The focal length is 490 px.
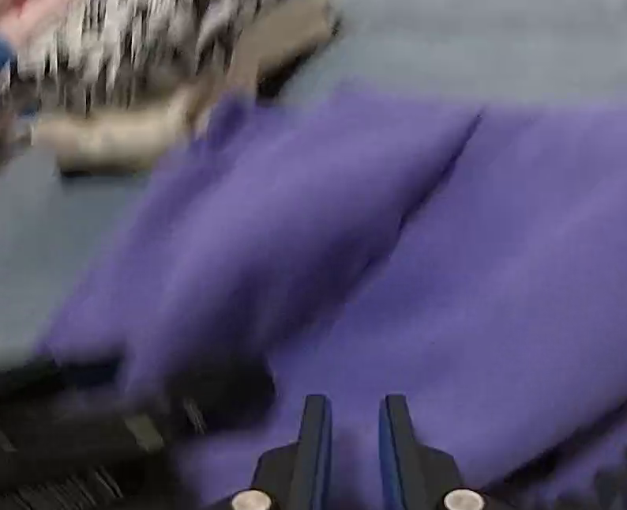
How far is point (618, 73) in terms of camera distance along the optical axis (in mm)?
308

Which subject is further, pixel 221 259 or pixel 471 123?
pixel 471 123

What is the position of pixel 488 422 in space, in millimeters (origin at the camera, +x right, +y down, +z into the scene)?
(57, 55, 145)

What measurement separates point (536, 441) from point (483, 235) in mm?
96

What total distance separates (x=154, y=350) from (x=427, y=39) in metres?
0.389

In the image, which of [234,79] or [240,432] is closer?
[240,432]

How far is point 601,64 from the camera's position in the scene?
0.321 m

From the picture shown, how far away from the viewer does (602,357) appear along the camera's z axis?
14.0 centimetres

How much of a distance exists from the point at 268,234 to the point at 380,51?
0.323 meters

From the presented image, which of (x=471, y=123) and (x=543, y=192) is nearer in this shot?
(x=543, y=192)

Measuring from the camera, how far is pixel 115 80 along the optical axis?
14.55 inches

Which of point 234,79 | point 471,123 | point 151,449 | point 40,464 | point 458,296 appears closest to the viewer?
point 40,464

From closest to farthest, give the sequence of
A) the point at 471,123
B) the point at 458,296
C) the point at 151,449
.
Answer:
1. the point at 151,449
2. the point at 458,296
3. the point at 471,123

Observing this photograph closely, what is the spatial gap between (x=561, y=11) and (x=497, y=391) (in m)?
0.425

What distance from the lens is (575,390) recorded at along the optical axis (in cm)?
13.9

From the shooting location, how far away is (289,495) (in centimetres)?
8.3

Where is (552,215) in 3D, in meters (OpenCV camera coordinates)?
(0.100, -0.018, 0.186)

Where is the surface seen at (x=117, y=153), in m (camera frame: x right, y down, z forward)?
(-0.185, -0.097, 0.422)

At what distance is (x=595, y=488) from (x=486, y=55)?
358 mm

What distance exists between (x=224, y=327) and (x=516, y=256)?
0.123 metres

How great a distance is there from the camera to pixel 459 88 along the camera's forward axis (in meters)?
0.356

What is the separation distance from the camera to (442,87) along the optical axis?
0.365m

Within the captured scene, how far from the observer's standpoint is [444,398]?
0.161 metres
